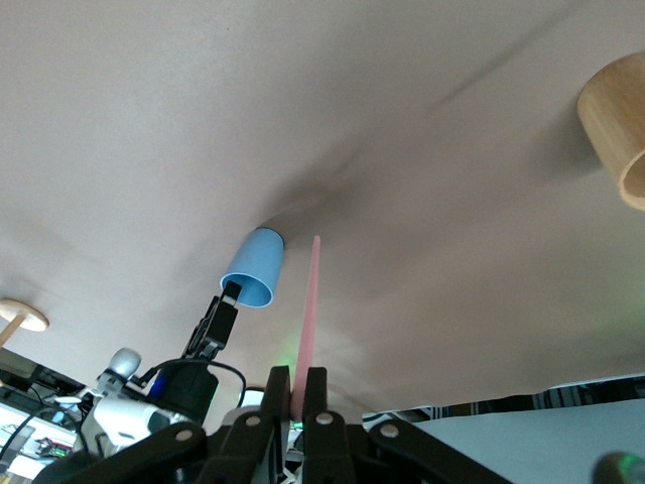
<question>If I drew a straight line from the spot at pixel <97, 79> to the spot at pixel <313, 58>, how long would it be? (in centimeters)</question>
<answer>about 27.4 centimeters</answer>
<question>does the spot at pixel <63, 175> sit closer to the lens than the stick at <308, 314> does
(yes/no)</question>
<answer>no</answer>
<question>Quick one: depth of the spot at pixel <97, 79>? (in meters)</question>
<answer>about 0.470 meters</answer>
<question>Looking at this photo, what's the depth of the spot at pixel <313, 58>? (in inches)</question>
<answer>about 16.0 inches</answer>
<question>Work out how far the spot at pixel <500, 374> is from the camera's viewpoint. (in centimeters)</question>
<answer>about 79.3 centimeters</answer>
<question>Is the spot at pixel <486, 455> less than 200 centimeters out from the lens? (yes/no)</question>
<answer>yes</answer>
